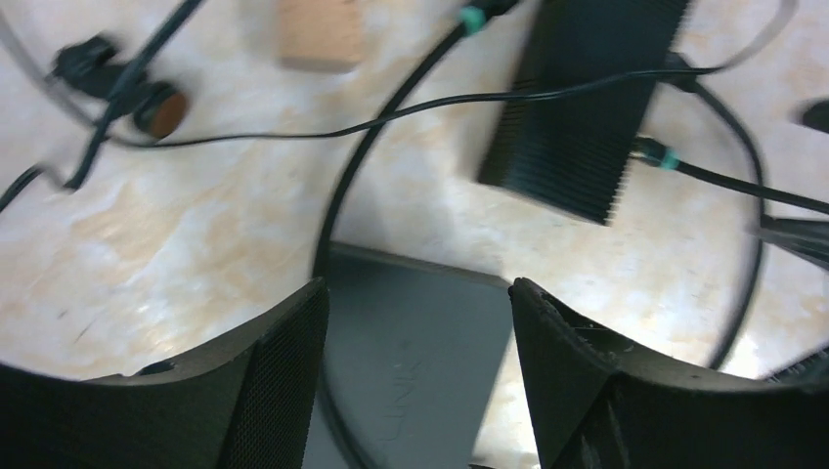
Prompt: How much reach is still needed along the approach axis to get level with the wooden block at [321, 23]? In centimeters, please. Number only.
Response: 7.4

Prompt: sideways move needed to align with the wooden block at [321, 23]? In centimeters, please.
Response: left by 3.6

